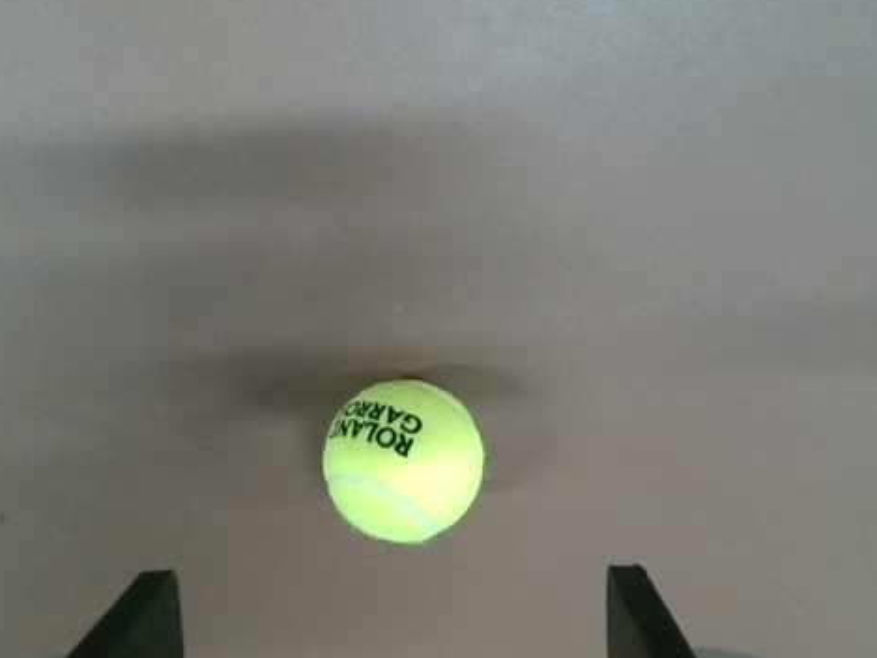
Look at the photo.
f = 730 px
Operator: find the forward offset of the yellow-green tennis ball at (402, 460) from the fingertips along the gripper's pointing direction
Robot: 0.117 metres
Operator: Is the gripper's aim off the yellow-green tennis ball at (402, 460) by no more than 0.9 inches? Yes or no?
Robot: yes
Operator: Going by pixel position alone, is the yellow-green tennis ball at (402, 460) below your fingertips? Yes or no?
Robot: no
